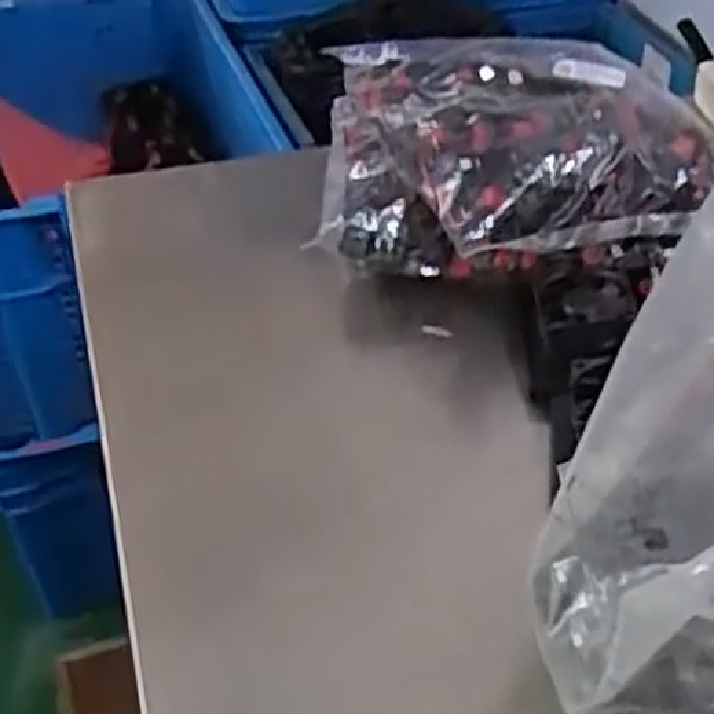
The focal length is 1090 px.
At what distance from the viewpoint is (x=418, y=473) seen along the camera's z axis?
555mm

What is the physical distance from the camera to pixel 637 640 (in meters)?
0.332

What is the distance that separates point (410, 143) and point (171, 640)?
298 millimetres

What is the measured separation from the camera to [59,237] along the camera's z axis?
3.776 feet

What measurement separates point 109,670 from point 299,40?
83.4cm

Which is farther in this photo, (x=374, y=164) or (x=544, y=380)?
(x=374, y=164)

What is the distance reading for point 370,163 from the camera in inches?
25.95

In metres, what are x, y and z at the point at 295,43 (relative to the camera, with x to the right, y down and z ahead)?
(-0.076, -0.399, 1.422)

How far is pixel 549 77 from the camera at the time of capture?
2.043ft

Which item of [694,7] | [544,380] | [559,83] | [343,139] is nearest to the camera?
[544,380]

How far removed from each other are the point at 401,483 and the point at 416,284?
0.135m

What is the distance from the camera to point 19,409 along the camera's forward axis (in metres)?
1.260

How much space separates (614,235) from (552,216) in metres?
0.037

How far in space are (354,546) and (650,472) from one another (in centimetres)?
21.4

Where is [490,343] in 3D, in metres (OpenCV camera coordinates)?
(0.074, -0.007, 0.597)

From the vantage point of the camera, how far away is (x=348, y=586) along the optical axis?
510mm

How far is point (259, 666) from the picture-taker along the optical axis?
1.573 ft

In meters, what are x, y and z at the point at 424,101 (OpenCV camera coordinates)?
(0.039, -0.146, 0.628)

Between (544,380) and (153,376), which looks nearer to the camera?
(544,380)

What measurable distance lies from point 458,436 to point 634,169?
0.559 ft

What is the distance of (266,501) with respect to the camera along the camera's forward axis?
0.571 meters

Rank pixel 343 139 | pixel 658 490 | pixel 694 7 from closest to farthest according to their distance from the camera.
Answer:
1. pixel 658 490
2. pixel 343 139
3. pixel 694 7

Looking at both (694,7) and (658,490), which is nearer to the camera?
(658,490)
